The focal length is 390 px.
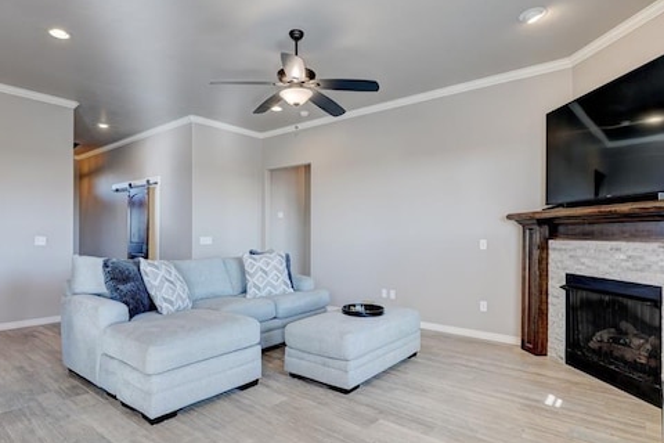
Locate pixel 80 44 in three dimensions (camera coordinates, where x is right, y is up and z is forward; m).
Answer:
(-2.22, 1.55, 3.50)

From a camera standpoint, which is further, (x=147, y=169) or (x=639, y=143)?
(x=147, y=169)

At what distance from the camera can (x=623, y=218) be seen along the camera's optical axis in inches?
113

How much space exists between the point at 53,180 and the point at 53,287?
4.39 ft

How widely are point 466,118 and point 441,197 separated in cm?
92

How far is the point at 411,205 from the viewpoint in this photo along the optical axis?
4.84m

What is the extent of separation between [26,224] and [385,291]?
14.6 feet

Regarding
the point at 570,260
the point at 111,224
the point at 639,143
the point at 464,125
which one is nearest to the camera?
the point at 639,143

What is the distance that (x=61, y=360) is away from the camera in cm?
342

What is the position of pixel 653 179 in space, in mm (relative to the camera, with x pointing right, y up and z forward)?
(2194, 285, 2677)

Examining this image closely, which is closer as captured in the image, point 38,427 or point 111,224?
point 38,427

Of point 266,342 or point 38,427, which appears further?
point 266,342

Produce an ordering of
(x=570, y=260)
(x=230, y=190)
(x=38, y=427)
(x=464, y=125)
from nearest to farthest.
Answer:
(x=38, y=427), (x=570, y=260), (x=464, y=125), (x=230, y=190)

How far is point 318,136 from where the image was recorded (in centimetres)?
586

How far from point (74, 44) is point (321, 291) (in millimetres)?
3322

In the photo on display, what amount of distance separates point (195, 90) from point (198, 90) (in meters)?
0.03

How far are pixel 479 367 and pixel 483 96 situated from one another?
2831 millimetres

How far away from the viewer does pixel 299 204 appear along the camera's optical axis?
6.98 metres

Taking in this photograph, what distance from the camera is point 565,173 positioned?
11.5 feet

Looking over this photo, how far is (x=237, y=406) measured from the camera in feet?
8.32

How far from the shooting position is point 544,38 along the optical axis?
339 centimetres

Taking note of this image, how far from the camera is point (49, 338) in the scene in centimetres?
413

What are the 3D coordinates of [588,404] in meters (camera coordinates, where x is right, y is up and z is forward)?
(1.72, -1.23, 2.58)
